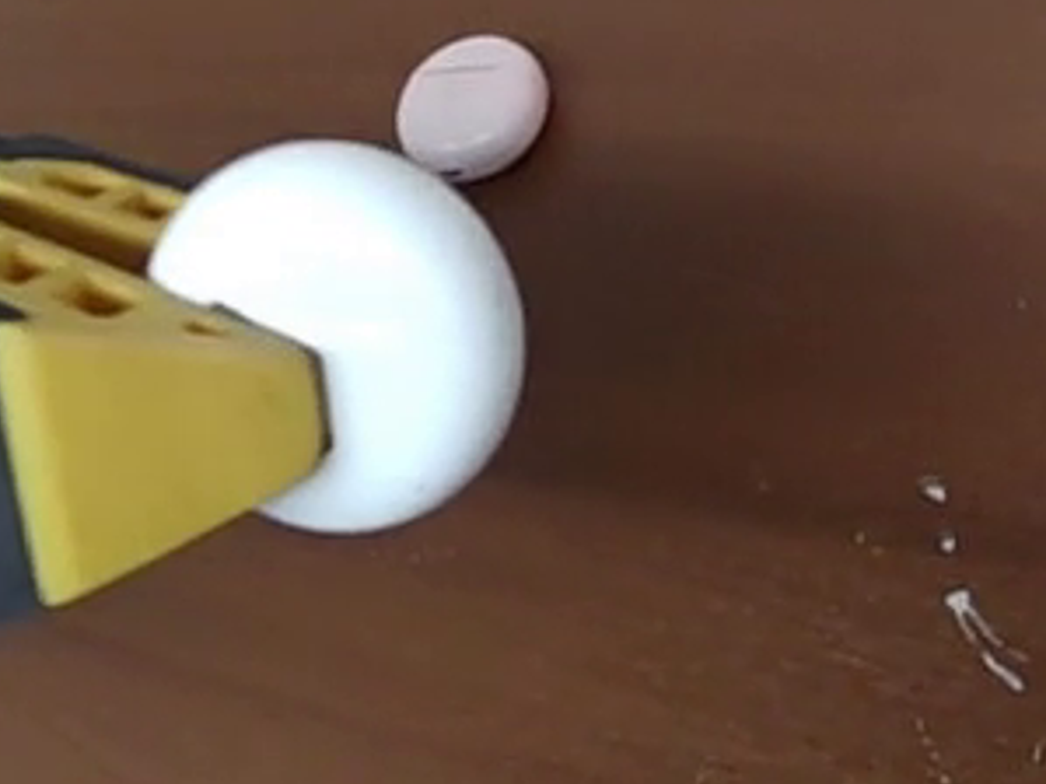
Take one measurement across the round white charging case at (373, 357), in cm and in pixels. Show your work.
Actual size ≈ 4.9 cm
Opposite edges: (273, 149), (442, 502)
Apparent size = √((442 - 273)² + (502 - 149)²) = 391 px
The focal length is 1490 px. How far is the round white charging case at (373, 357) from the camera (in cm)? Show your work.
Depth = focal length · actual size / apparent size = 1490 · 4.9 / 391 = 18.7 cm
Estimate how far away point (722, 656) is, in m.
0.336
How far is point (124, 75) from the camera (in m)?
0.588
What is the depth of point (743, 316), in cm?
38.0
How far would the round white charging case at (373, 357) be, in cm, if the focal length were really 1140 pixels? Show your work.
Depth = focal length · actual size / apparent size = 1140 · 4.9 / 391 = 14.3 cm
